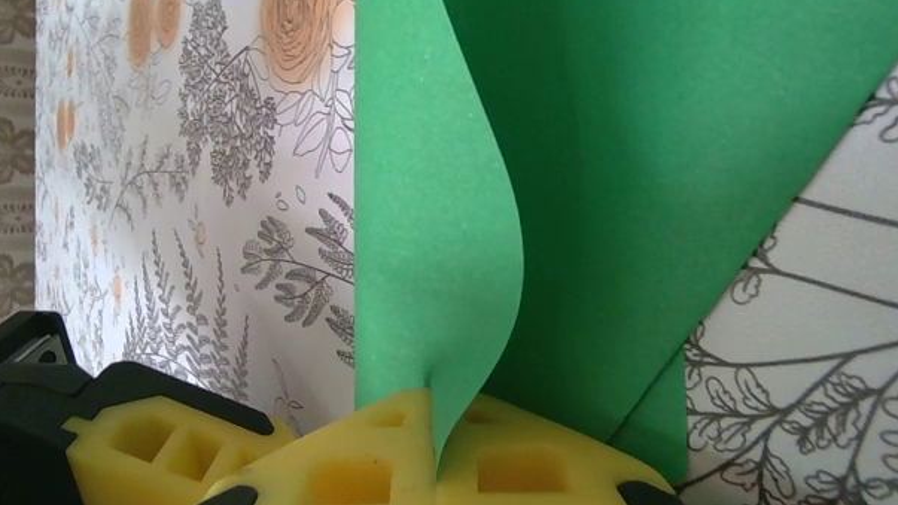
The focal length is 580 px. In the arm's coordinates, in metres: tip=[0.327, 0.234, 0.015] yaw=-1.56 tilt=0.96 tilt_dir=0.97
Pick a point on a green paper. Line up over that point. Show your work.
Green paper: pixel (440, 256)
Where the gripper would land: (467, 408)
Gap right in the picture ≈ 0.008 m (as if seen from straight overhead; perspective puts the point's pixel left of the landing spot)
Gap up in the picture ≈ 0.026 m
Picture right, in the arm's axes = (cos(yaw), sin(yaw)) = (cos(-1.56), sin(-1.56)) = (0.011, -1.000)
Picture up, in the arm's axes = (-sin(yaw), cos(yaw)) = (1.000, 0.011)
Move = gap right × picture right + gap up × picture up = 0.008 × (0.011, -1.000) + 0.026 × (1.000, 0.011) = (0.026, -0.008) m
Goal = tip + move = (0.327, 0.234) + (0.026, -0.008) = (0.353, 0.226) m
Length of the move = √(0.026² + (-0.008)²) = 0.027 m
Lined up already (within 0.02 m)? 0.027 ≥ 0.02, so no
